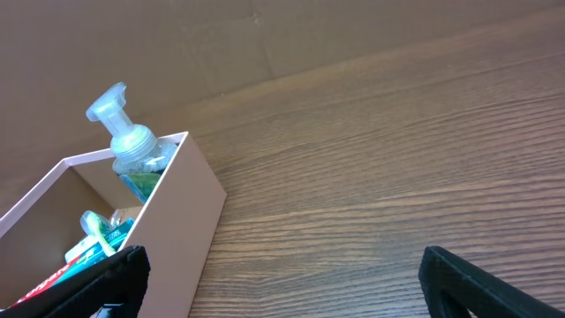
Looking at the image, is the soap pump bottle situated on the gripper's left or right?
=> That's left.
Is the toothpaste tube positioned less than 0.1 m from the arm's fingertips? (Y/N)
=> N
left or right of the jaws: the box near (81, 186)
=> Left for the box.
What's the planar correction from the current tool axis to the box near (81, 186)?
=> It's 0.261 m to the left and 0.118 m down.
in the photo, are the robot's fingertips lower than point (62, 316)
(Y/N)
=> N.
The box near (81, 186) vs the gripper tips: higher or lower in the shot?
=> The box near (81, 186) is higher in the shot.
